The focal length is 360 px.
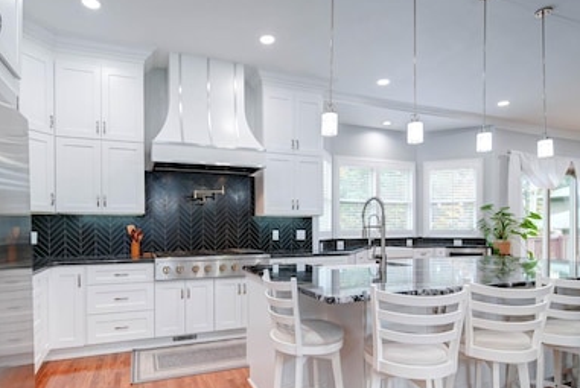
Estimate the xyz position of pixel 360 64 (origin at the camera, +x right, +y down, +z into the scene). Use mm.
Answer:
(708, -1319, 4012)

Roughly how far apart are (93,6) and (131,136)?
1.10m

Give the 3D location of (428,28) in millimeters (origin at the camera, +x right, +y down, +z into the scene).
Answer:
(1166, -1390, 3361)

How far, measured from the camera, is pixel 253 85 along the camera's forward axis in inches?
170

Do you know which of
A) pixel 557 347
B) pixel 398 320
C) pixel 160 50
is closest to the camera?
pixel 398 320

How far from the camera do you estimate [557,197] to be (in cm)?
701

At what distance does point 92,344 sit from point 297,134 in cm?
304

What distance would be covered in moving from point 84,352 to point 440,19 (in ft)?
13.8

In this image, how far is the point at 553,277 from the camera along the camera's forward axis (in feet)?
7.10

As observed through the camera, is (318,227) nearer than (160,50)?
No

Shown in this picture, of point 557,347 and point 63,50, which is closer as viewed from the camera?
point 557,347

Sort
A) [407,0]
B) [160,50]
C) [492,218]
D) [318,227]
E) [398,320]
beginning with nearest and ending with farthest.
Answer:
[398,320] → [407,0] → [160,50] → [318,227] → [492,218]

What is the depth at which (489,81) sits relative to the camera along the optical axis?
14.9 ft

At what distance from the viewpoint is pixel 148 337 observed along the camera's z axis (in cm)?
318

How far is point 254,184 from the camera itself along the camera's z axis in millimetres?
4390

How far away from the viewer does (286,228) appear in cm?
455

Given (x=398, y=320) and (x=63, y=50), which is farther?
(x=63, y=50)

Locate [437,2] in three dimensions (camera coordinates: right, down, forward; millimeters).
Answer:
(1097, -1421, 2991)

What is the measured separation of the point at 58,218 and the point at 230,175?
1860 mm

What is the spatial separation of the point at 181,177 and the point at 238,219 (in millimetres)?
820

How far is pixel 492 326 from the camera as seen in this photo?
5.78ft

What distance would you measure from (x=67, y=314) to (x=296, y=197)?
8.55 ft

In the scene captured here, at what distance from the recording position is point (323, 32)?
3355mm
